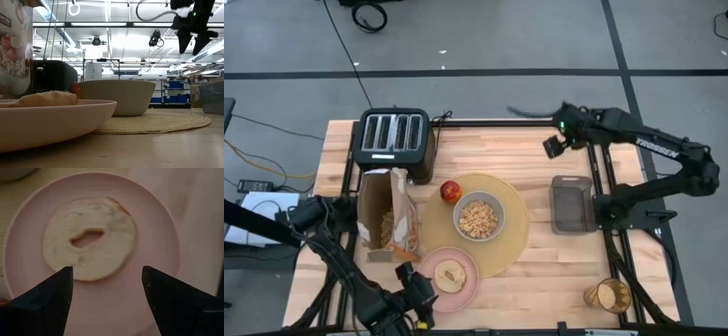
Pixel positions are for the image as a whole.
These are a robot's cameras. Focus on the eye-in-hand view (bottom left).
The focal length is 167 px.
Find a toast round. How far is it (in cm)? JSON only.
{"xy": [90, 239], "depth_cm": 19.8}
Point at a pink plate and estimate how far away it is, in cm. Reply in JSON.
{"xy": [32, 223], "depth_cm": 21.1}
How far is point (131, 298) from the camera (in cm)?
19.2
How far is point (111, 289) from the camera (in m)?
0.196
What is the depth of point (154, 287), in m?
0.089
